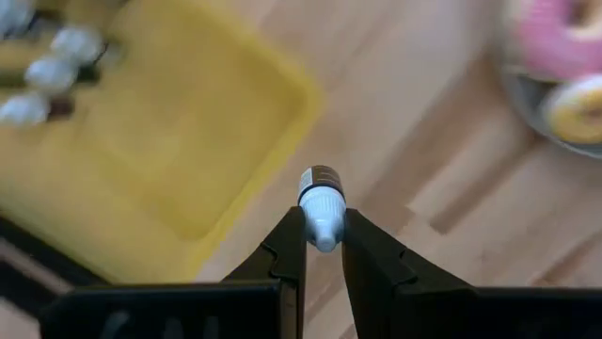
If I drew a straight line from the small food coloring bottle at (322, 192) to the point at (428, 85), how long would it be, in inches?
Approximately 6.3 inches
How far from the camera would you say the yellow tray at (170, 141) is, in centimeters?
Approximately 24.6 centimeters
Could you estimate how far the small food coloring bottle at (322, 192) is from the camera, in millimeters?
Approximately 110 millimeters
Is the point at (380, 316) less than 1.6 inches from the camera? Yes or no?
No
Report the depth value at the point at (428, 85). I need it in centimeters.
Approximately 22.5 centimeters
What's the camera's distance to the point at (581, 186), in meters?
Approximately 0.238 meters
